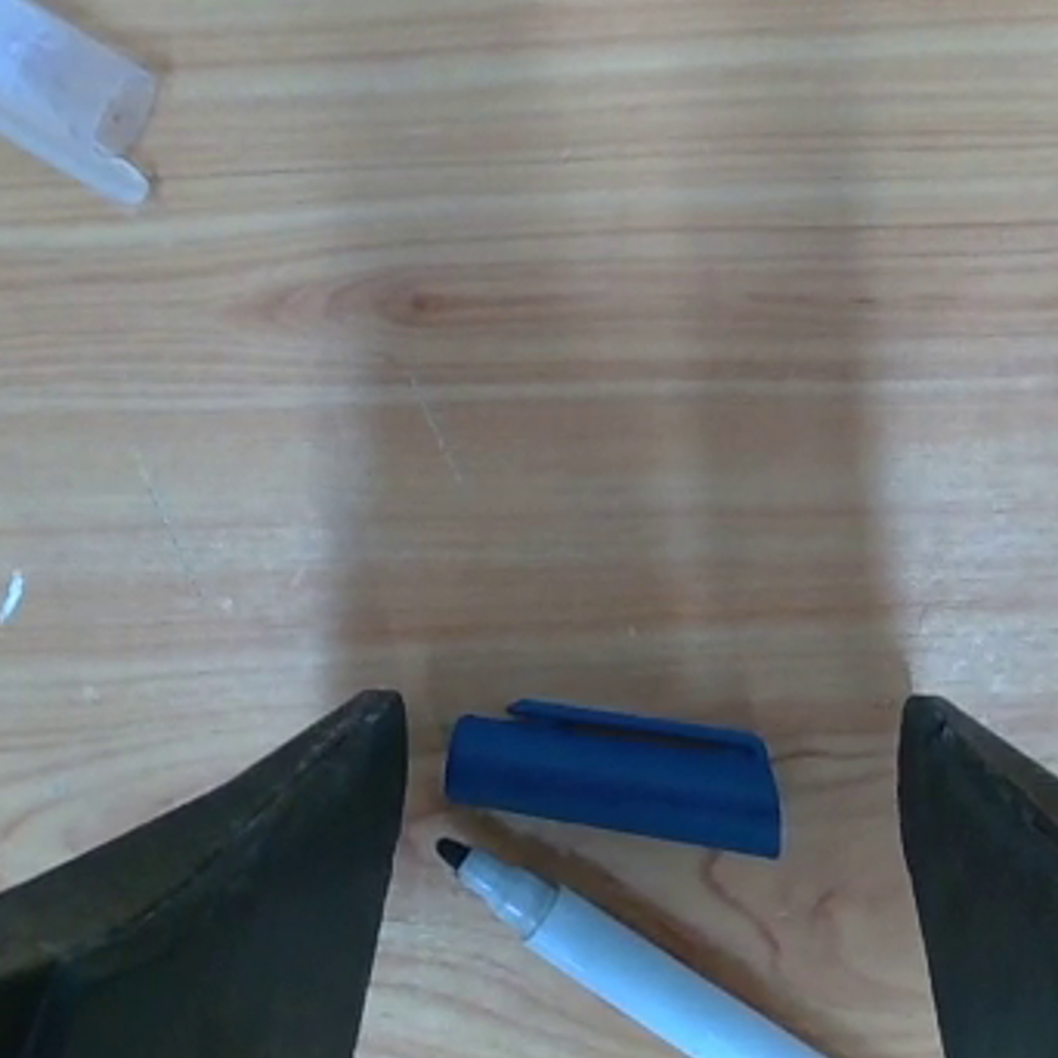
Find the true width of the dark blue pen cap.
Answer: 1.4 cm.
Estimate the physical length of the dark blue pen cap from the picture.
Answer: 4.1 cm.
Estimate the distance between the camera and the dark blue pen cap.
Answer: 14.7 cm.
